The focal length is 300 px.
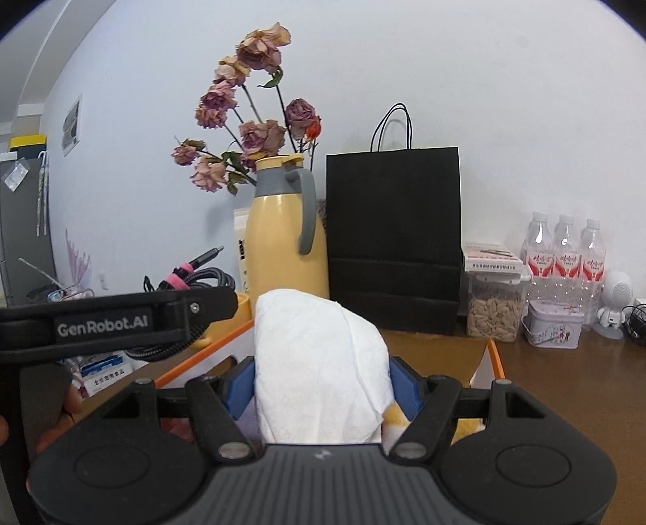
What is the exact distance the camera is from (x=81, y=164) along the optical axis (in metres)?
1.176

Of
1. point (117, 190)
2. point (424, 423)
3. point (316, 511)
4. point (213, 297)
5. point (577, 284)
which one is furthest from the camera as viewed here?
point (117, 190)

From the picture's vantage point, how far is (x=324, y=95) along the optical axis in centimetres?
59.1

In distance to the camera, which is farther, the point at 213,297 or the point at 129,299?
the point at 213,297

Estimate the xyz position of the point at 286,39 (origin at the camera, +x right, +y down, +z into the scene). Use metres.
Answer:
(-0.057, -0.384, 0.336)

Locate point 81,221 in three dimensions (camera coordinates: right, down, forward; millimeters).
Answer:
(-1410, -404, 1290)

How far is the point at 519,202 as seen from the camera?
49.0cm

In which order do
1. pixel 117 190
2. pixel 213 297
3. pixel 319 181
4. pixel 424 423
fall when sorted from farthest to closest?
pixel 117 190, pixel 319 181, pixel 213 297, pixel 424 423

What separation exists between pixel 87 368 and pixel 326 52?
177.6 centimetres

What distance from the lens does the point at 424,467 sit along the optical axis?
5.0 centimetres

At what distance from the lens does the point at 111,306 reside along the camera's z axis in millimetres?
80

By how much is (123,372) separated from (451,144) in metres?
1.633

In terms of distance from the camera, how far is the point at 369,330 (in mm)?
135

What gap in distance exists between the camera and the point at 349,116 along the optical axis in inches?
23.02

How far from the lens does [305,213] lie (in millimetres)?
410

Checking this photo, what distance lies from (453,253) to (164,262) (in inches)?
37.75

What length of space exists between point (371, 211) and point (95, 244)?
4.923 ft

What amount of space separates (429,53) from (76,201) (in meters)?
1.905

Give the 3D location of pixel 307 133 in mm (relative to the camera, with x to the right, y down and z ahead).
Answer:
(-25, -240, 410)

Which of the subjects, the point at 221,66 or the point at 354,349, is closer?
the point at 354,349

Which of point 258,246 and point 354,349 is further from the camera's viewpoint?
point 258,246

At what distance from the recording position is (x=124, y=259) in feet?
3.706

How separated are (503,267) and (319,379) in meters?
0.407
